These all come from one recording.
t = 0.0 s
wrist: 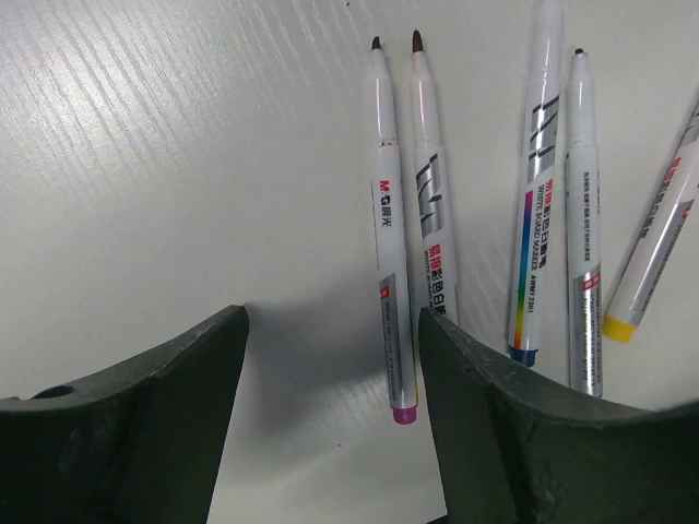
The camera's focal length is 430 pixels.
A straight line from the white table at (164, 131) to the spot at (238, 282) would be 54 millimeters long.
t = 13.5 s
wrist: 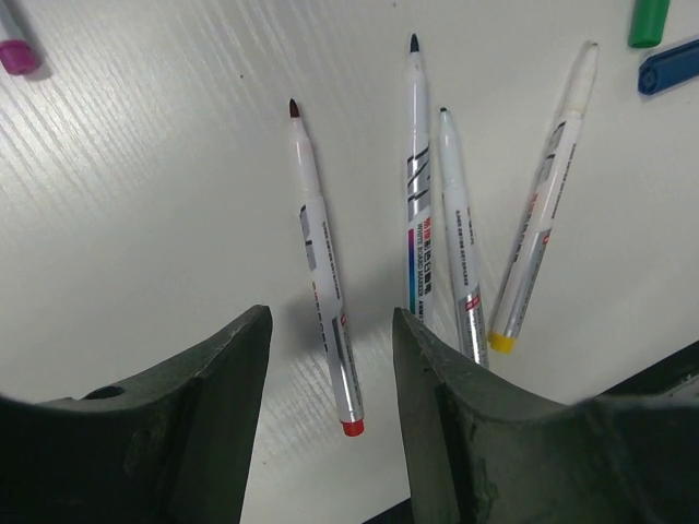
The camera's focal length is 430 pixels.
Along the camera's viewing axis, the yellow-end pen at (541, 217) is 173 millimeters out.
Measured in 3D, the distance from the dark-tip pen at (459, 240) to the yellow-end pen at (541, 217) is 35 millimeters.
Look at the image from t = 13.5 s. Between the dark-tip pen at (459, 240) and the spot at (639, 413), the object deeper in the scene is the dark-tip pen at (459, 240).
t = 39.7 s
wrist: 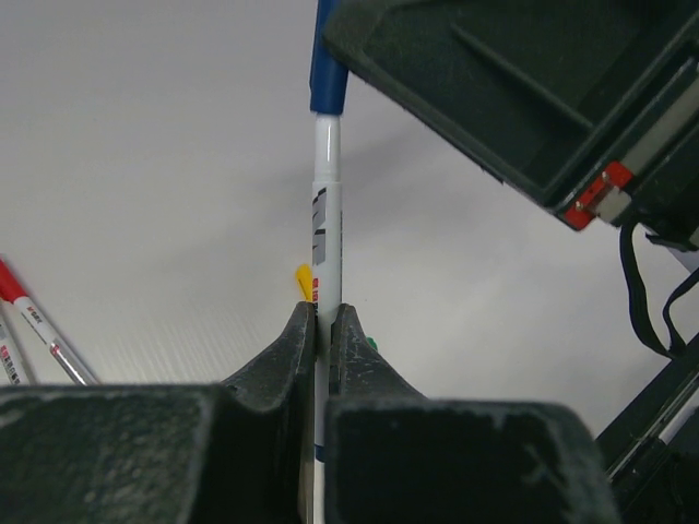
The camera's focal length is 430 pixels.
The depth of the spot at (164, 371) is 307 millimeters.
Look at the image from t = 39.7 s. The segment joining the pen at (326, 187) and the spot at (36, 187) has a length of 330 millimeters.
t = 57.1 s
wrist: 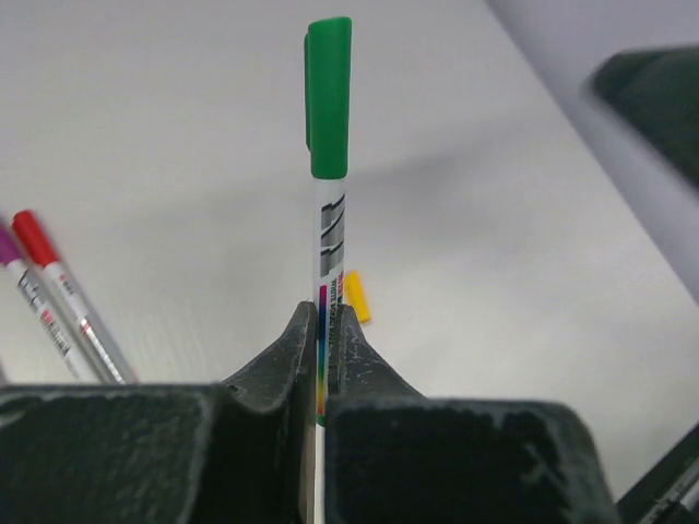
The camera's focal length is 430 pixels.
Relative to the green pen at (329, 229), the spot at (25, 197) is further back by 148 millimeters.
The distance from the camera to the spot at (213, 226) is 328 millimeters.
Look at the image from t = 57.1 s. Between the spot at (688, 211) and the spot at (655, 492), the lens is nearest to the spot at (655, 492).
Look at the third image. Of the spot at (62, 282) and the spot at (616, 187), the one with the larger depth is the spot at (62, 282).
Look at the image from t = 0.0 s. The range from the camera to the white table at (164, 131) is 135 millimeters.
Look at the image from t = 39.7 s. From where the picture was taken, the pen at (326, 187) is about 135 millimeters away.
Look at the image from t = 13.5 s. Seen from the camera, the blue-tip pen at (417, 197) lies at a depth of 166 millimeters.
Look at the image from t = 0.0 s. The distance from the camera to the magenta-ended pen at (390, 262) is 148 millimeters.
